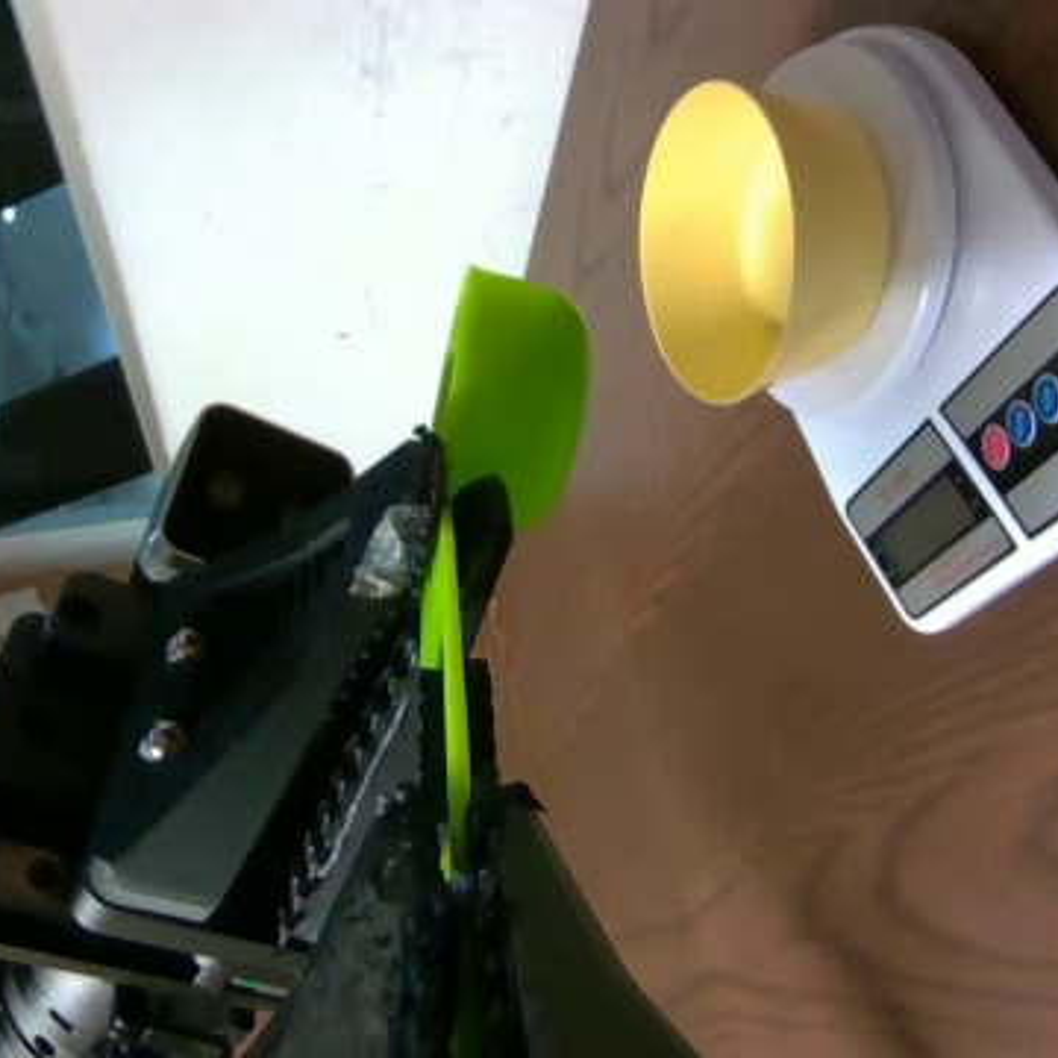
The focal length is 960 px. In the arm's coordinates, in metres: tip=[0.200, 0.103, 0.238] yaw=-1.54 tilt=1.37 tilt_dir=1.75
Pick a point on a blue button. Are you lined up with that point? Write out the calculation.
Blue button: pixel (1053, 398)
Spot straight below the gripper: right of the image
Gap right in the image ≈ -0.168 m
Gap up in the image ≈ -0.047 m
Image right, in the arm's axes = (cos(yaw), sin(yaw)) = (cos(-1.54), sin(-1.54)) = (0.031, -1.000)
Image up, in the arm's axes = (-sin(yaw), cos(yaw)) = (1.000, 0.031)
Move = gap right × image right + gap up × image up = -0.168 × (0.031, -1.000) + (-0.047) × (1.000, 0.031) = (-0.052, 0.167) m
Target = tip + move = (0.200, 0.103) + (-0.052, 0.167) = (0.148, 0.270) m
Distance to move = √((-0.052)² + 0.167²) = 0.175 m
Lined up (within 0.02 m)? 0.175 ≥ 0.02, so no
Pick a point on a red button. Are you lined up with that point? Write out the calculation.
Red button: pixel (994, 430)
Spot straight below the gripper: right of the image
Gap right in the image ≈ -0.184 m
Gap up in the image ≈ -0.066 m
Image right, in the arm's axes = (cos(yaw), sin(yaw)) = (cos(-1.54), sin(-1.54)) = (0.031, -1.000)
Image up, in the arm's axes = (-sin(yaw), cos(yaw)) = (1.000, 0.031)
Move = gap right × image right + gap up × image up = -0.184 × (0.031, -1.000) + (-0.066) × (1.000, 0.031) = (-0.072, 0.182) m
Target = tip + move = (0.200, 0.103) + (-0.072, 0.182) = (0.128, 0.285) m
Distance to move = √((-0.072)² + 0.182²) = 0.196 m
Lined up (within 0.02 m)? 0.196 ≥ 0.02, so no
